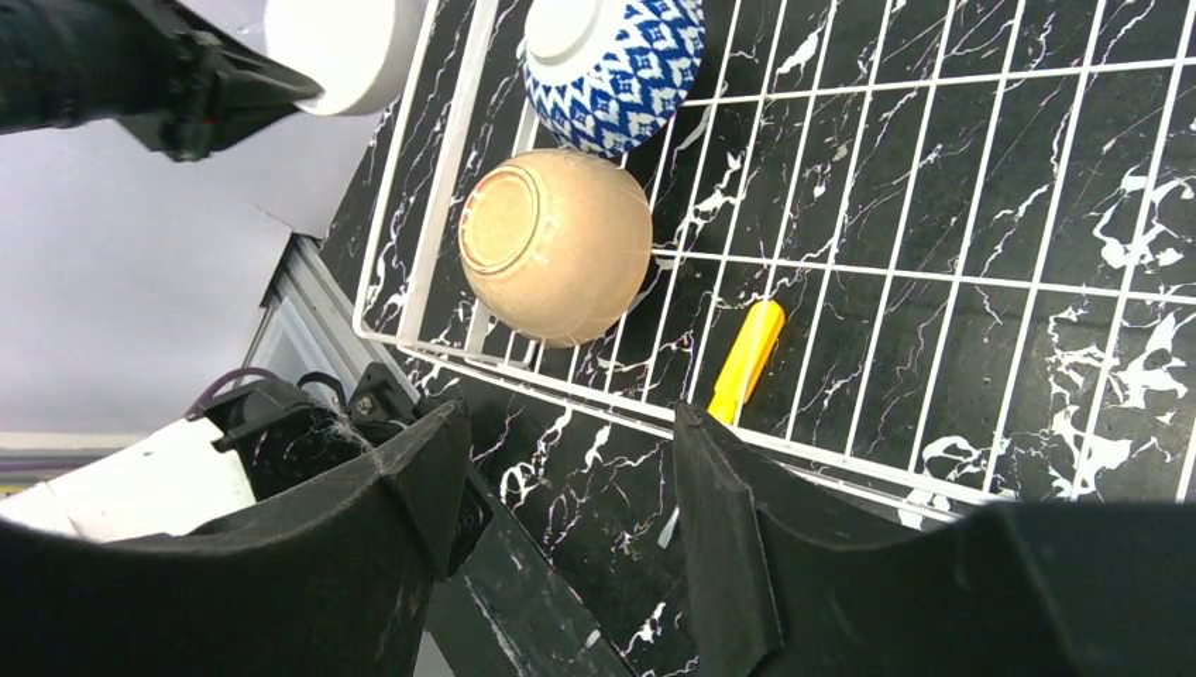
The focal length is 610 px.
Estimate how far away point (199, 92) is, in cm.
31.5
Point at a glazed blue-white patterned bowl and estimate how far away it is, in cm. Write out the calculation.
Pixel: (612, 50)
Endpoints: (523, 78), (693, 78)
Size in pixels = 693 − 523 = 170 px
Physical size ≈ 9.6 cm
Depth = focal length × physical size ÷ size in pixels = 610 × 9.6 ÷ 170 = 34.4 cm
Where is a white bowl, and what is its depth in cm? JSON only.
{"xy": [346, 41], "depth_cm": 38.3}
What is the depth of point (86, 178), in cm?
51.7
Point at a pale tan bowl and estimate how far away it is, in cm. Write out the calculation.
Pixel: (554, 239)
Endpoints: (471, 195), (638, 288)
Size in pixels = √((638 − 471)² + (288 − 195)²) = 191 px
Physical size ≈ 10.3 cm
Depth = focal length × physical size ÷ size in pixels = 610 × 10.3 ÷ 191 = 32.9 cm
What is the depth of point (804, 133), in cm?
32.3
